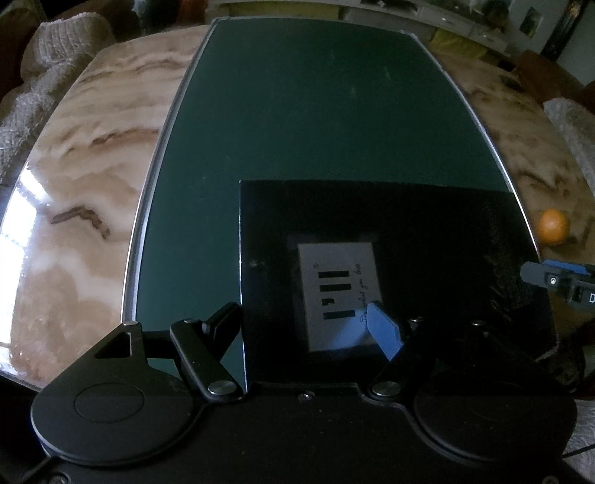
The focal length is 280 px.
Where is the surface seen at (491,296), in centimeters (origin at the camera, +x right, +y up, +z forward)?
(13.1, -3.9, 15.9)

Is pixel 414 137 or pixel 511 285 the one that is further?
pixel 414 137

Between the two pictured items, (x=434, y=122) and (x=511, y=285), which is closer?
(x=511, y=285)

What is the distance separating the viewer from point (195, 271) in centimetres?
27.0

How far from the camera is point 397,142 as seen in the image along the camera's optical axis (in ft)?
1.23

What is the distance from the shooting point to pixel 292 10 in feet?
4.41

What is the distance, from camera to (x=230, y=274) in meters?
0.27

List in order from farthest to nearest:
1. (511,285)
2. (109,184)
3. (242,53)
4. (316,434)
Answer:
(242,53) > (109,184) > (511,285) > (316,434)

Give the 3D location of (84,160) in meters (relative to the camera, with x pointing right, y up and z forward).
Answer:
(-0.353, 0.129, 0.330)

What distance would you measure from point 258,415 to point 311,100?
428mm

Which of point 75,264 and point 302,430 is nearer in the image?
point 302,430

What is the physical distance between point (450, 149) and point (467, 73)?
0.41 meters

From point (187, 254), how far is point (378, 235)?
20.3cm

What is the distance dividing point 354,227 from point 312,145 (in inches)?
8.79

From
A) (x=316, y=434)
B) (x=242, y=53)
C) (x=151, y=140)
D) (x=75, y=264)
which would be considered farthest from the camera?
(x=242, y=53)

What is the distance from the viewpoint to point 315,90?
40.8 cm

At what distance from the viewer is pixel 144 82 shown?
418 millimetres

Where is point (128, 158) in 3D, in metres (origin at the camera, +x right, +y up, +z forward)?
(-0.256, 0.119, 0.335)

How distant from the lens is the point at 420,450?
3.9 centimetres

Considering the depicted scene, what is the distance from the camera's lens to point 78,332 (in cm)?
23.0

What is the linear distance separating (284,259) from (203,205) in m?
0.19

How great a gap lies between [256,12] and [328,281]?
1.93 m

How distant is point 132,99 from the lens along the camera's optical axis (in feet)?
1.29
